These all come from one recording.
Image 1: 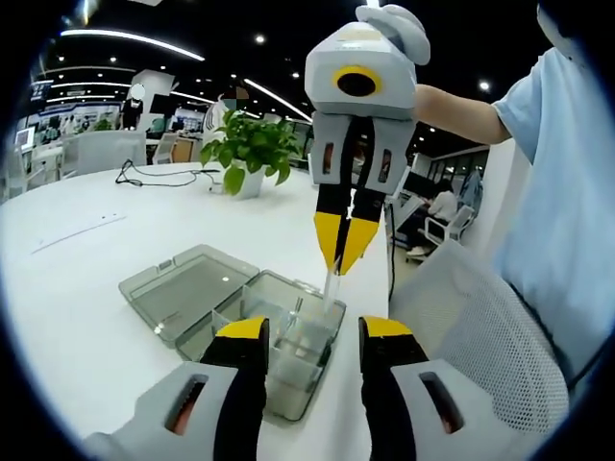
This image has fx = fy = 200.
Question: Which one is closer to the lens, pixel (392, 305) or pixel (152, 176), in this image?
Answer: Pixel (392, 305)

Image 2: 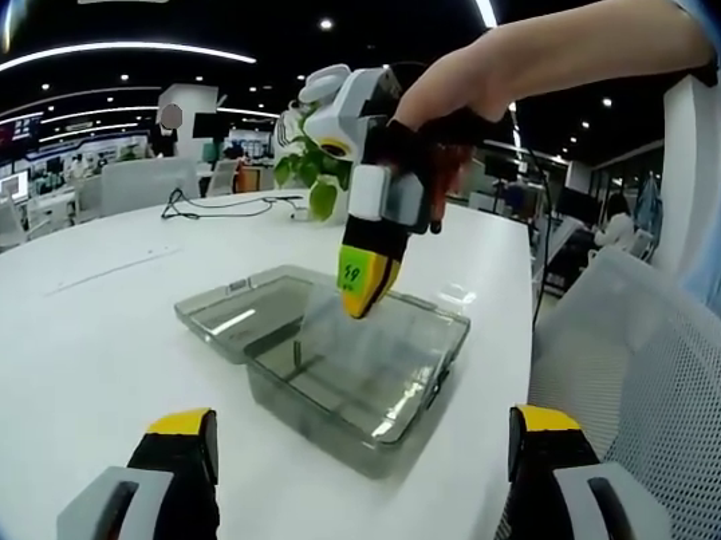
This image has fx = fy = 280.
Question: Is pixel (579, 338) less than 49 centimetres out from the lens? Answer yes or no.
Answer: Yes

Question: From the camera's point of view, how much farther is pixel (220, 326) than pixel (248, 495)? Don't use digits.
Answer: Eleven centimetres

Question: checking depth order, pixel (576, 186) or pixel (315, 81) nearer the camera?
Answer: Pixel (315, 81)

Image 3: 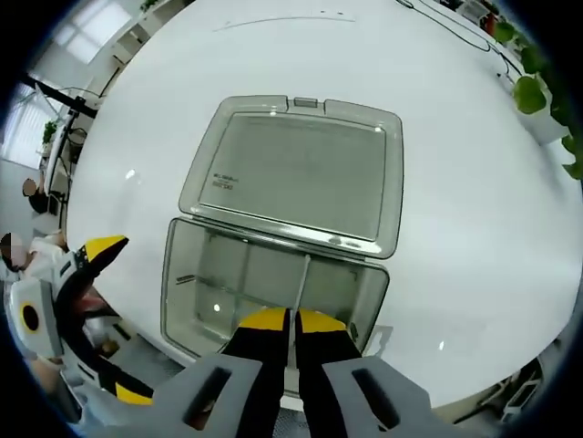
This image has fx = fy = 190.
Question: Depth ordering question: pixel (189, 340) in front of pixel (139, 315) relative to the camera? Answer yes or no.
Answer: Yes

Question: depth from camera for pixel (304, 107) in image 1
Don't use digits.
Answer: Four hundred sixty-seven centimetres

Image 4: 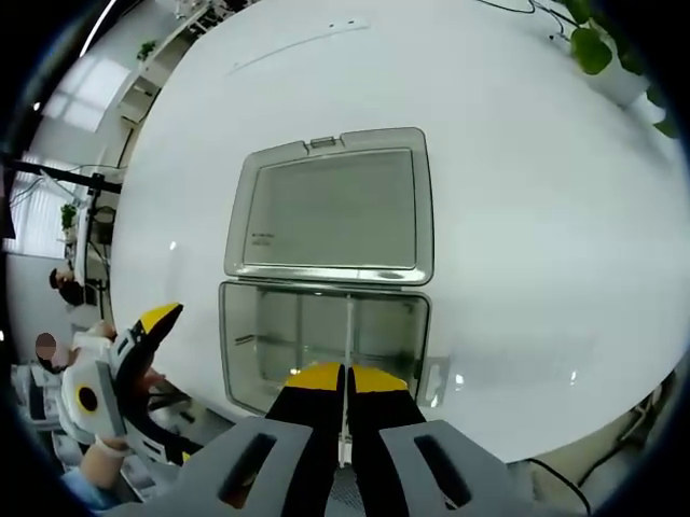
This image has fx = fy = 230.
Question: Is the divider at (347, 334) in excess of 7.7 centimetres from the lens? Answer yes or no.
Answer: Yes

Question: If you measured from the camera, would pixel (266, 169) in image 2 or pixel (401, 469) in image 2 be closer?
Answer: Pixel (401, 469) in image 2

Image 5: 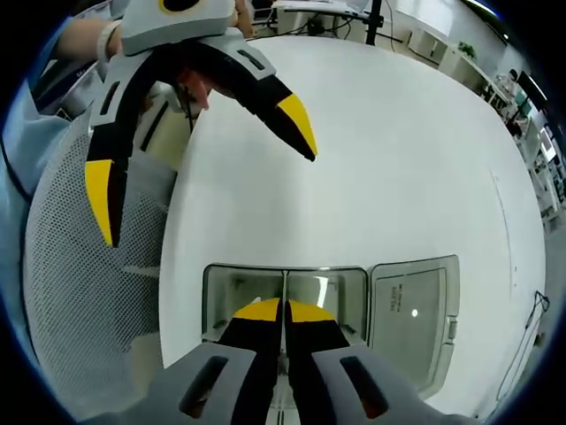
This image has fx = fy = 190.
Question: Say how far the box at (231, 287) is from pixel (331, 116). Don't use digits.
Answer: Twenty-four centimetres

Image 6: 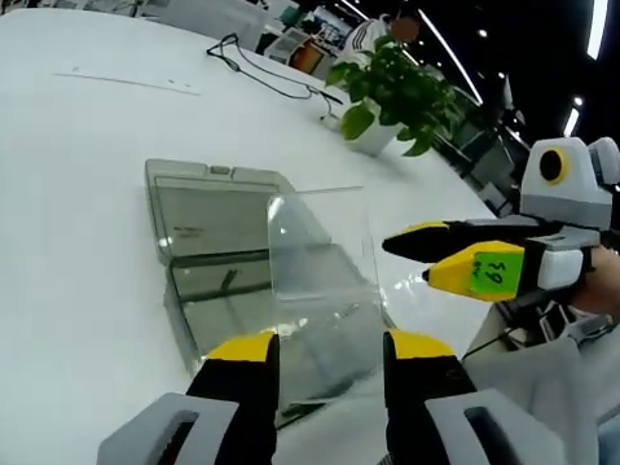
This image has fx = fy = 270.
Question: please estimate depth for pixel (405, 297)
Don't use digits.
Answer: Thirty-four centimetres

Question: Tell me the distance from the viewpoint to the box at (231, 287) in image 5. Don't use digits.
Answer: Sixteen centimetres

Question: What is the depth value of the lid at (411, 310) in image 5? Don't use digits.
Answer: Twelve centimetres

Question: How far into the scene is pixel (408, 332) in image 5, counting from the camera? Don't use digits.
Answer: Eleven centimetres

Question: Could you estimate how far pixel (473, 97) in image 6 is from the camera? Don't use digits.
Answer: Four hundred twelve centimetres

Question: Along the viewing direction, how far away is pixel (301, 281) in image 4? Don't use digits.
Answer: Sixteen centimetres

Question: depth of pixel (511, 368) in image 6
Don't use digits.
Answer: Twenty-three centimetres

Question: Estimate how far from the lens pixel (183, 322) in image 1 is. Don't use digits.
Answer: Fifteen centimetres

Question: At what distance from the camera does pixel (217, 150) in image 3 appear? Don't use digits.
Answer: Fifteen centimetres

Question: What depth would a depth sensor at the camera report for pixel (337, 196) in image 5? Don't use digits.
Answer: Eighteen centimetres

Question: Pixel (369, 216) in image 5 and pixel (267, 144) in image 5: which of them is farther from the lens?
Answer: Pixel (267, 144) in image 5

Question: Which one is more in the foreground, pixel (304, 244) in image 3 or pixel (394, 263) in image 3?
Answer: Pixel (304, 244) in image 3

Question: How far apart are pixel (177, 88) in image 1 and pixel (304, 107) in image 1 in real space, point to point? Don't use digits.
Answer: Three hundred fifty-two centimetres

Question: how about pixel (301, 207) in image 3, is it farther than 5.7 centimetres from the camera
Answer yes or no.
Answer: Yes

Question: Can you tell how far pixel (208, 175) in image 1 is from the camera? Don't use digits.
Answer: Eighty-three centimetres

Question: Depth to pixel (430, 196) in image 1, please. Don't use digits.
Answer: Two hundred ninety-six centimetres

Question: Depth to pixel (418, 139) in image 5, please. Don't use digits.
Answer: Twenty-one centimetres

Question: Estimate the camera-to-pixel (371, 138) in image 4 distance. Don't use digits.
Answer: Sixteen centimetres

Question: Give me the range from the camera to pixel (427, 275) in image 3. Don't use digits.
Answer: Fourteen centimetres

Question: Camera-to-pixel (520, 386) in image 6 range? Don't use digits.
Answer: Nineteen centimetres

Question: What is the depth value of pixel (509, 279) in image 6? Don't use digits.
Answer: Ten centimetres

